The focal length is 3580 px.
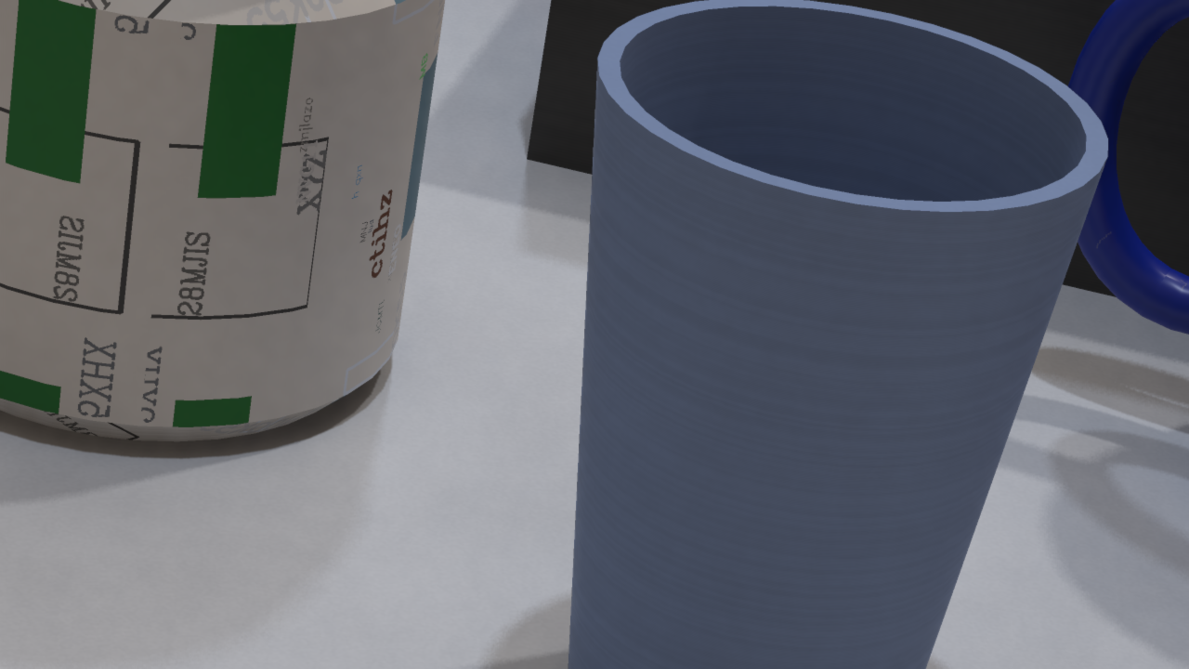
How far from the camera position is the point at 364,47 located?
1.819ft

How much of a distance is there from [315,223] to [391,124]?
20 millimetres

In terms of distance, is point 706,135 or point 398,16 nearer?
point 706,135

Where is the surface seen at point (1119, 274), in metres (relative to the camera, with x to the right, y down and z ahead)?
(0.092, -0.010, 0.624)

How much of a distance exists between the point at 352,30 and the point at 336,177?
0.083 feet

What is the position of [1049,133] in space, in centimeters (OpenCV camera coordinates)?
(6.3, -2.8, 49.7)

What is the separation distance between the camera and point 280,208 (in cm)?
55.8

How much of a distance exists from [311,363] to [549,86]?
0.429ft

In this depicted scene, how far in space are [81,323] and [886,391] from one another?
0.494 ft

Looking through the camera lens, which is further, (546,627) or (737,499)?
(546,627)

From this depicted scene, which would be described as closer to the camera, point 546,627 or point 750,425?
point 750,425

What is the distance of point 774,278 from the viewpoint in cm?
45.9

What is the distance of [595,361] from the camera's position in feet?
1.606

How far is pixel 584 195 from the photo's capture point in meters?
0.687

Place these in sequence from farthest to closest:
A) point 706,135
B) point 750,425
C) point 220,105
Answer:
point 220,105, point 706,135, point 750,425

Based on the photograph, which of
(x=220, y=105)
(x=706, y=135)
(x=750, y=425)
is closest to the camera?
(x=750, y=425)

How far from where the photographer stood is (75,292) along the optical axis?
1.830ft

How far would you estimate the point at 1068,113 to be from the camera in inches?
19.37

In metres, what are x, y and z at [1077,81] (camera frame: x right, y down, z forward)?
(0.083, -0.043, 0.615)

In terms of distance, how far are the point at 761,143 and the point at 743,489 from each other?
63 mm

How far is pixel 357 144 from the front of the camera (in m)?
0.563

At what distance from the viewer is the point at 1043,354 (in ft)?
2.148

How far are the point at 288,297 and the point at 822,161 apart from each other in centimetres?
9.7
